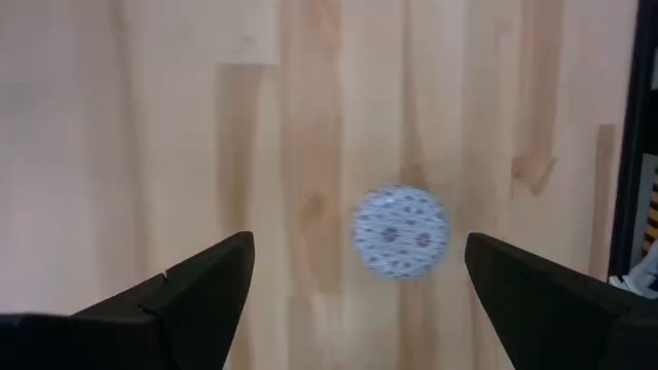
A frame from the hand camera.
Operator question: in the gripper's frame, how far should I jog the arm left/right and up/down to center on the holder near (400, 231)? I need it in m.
right 0.035 and down 0.046
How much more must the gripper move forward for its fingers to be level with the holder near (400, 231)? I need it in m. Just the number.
0.100
